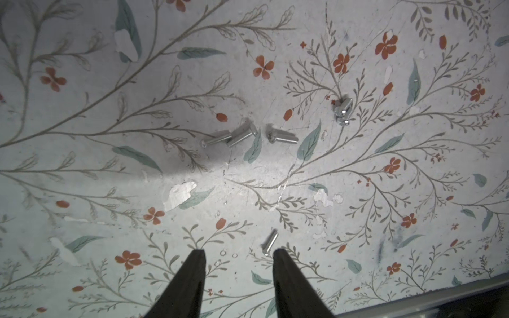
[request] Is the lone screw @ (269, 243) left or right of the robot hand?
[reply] Confirmed: right.
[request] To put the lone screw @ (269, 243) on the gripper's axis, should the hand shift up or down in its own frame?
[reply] It's down.
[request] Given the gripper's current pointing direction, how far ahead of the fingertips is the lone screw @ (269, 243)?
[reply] 5.0 cm ahead.
